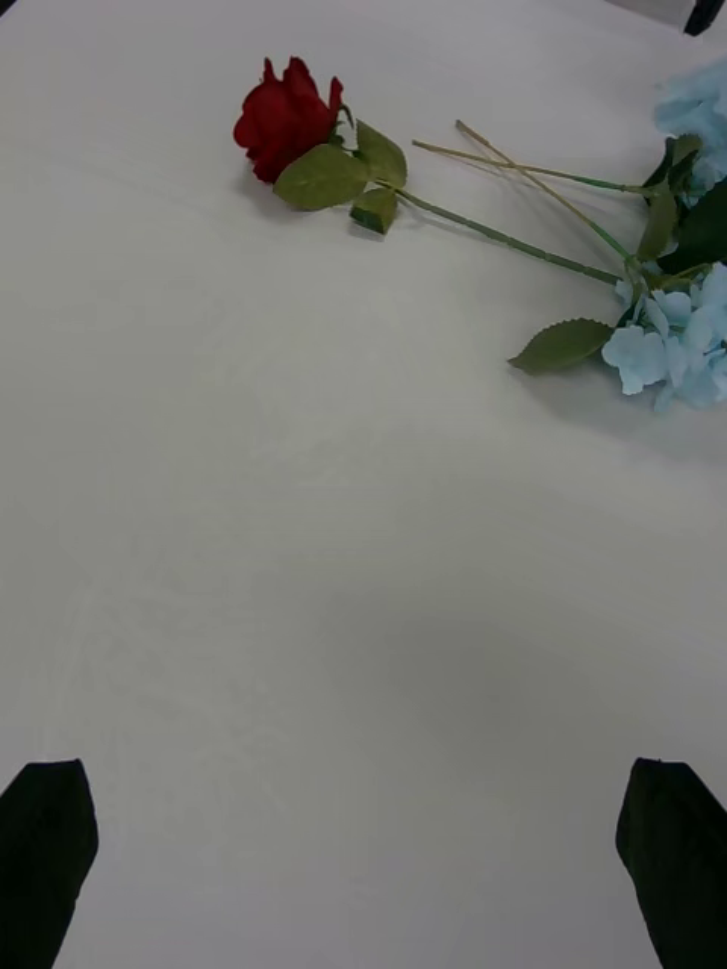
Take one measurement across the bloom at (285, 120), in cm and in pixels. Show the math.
True span ≈ 7.9 cm
Endpoints: (257, 176), (310, 74)
Span in the image = sqrt((310 - 257)^2 + (176 - 74)^2) = 115 px
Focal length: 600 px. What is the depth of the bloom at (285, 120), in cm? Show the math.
Depth = focal length * true span / span in the image = 600 * 7.9 / 115 = 41.2 cm
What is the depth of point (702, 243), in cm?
39.3
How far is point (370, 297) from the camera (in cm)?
42.8
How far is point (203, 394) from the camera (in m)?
0.383
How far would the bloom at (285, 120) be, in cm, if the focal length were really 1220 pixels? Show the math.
Depth = focal length * true span / span in the image = 1220 * 7.9 / 115 = 83.8 cm
